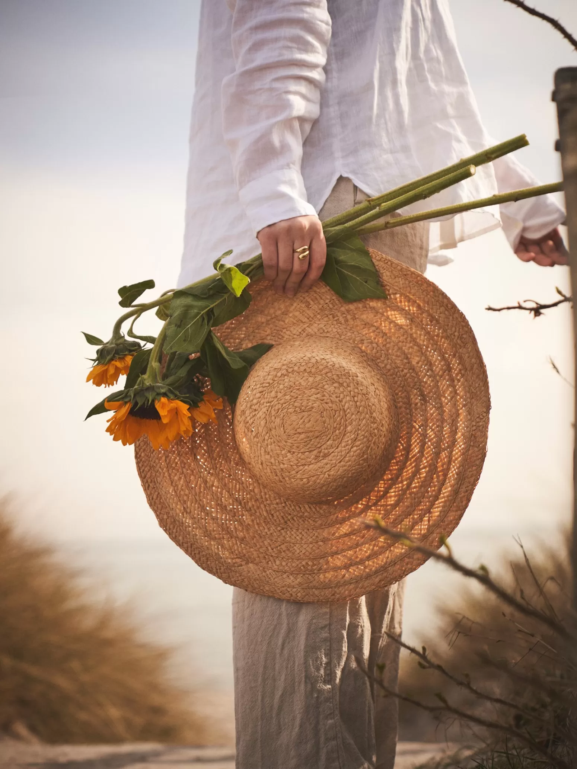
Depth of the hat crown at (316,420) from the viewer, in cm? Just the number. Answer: 127.9
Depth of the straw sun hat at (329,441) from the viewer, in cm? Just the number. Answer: 127.4
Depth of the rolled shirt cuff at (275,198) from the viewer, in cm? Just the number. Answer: 133.3
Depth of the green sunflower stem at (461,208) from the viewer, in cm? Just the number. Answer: 132.6
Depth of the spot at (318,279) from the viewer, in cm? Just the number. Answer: 137.9
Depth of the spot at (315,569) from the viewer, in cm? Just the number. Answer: 133.6
